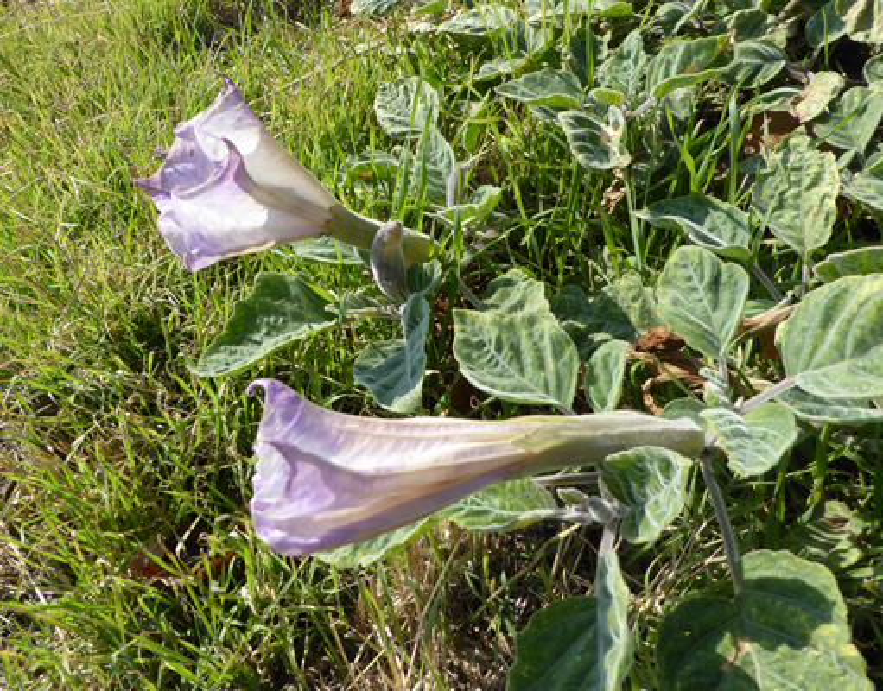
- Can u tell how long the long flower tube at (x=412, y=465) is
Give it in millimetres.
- Roughly 158 mm.
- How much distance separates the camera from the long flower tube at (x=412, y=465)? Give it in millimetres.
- Roughly 422 mm.
